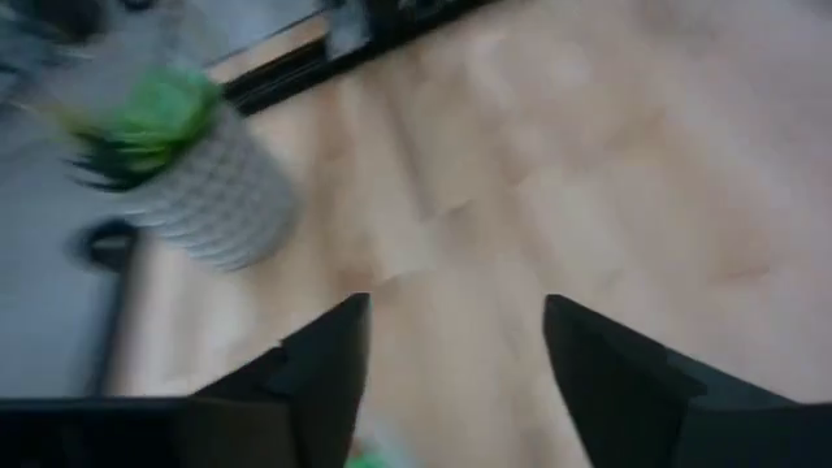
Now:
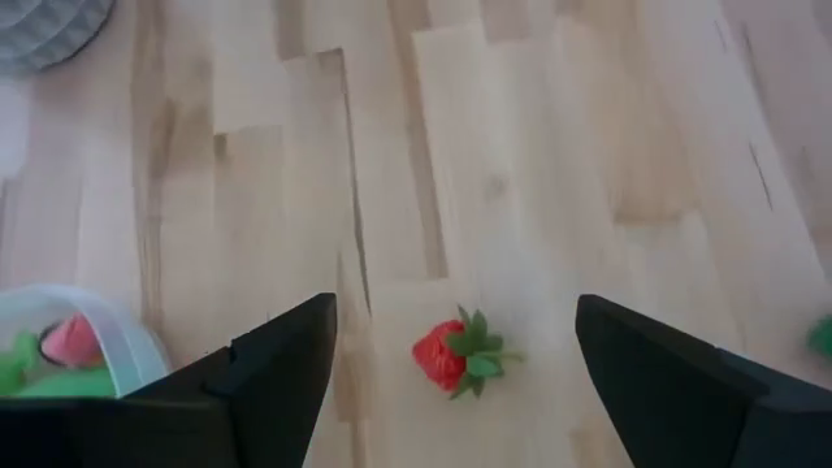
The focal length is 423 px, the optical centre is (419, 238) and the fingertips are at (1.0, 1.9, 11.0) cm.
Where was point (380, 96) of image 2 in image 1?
[503, 232]
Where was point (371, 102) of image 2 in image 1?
[497, 237]
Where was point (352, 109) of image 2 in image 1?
[484, 245]
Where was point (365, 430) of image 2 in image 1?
out of view
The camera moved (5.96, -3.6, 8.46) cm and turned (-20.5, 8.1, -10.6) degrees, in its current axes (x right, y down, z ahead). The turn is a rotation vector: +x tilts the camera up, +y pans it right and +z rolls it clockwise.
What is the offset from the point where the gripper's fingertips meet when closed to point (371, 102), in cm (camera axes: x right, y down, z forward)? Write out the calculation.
Same point in image 1: (497, 237)
Lens distortion: small
With the camera's turn undone = (497, 237) rotated by (20.5, -8.1, 10.6) degrees = (452, 91)
Parallax in x = 452 - 371 = 81 px
Pixels from centre = 452 - 419 = 33 px
Depth = (focal length × move right - pixels from centre × move ahead) / parallax = (423 × 5.96 - 33 × 8.46) / 81 = (2521.08 - 279.18) / 81 = 2241.9 / 81 = 27.7 cm
Right of the camera = (x - centre x) × depth / focal length = (371 - 419) × 27.7 / 423 = -3.1 cm
Down from the camera = (y - centre y) × depth / focal length = (102 - 238) × 27.7 / 423 = -8.9 cm
From the fingertips = (right, down, depth) - fingertips = (-3.1, -8.9, 27.7) - (1.0, 1.9, 11.0) = (-4.1, -10.8, 16.7) cm
Is that point where the fingertips would close? no
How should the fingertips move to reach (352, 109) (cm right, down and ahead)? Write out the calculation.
Same point in image 1: (484, 245)
Lens distortion: small
With the camera's turn undone = (484, 245) rotated by (20.5, -8.1, 10.6) degrees = (437, 96)
Parallax in x = 437 - 352 = 85 px
Pixels from centre = 437 - 419 = 18 px
Depth = (focal length × move right - pixels from centre × move ahead) / parallax = (423 × 5.96 - 18 × 8.46) / 85 = (2521.08 - 152.28) / 85 = 2368.8 / 85 = 27.9 cm
Right of the camera = (x - centre x) × depth / focal length = (352 - 419) × 27.9 / 423 = -4.4 cm
Down from the camera = (y - centre y) × depth / focal length = (109 - 238) × 27.9 / 423 = -8.5 cm
From the fingertips = (right, down, depth) - fingertips = (-4.4, -8.5, 27.9) - (1.0, 1.9, 11.0) = (-5.4, -10.4, 16.9) cm
Is that point where the fingertips would close? no
